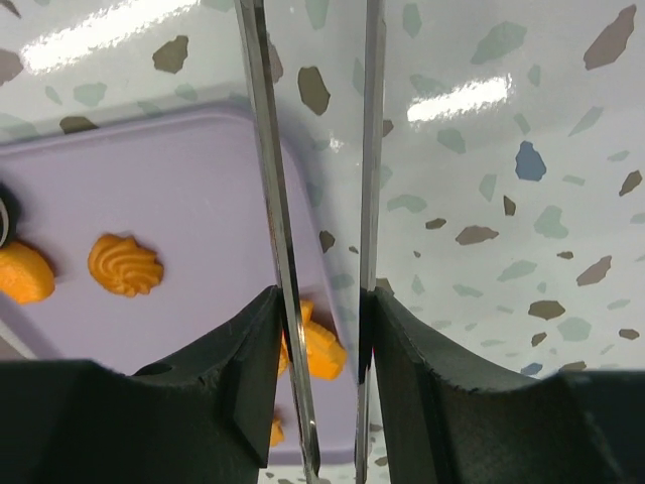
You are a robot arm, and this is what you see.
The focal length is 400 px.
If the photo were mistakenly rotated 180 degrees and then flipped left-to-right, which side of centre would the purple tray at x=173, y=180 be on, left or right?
left
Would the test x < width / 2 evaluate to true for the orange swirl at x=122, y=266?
yes
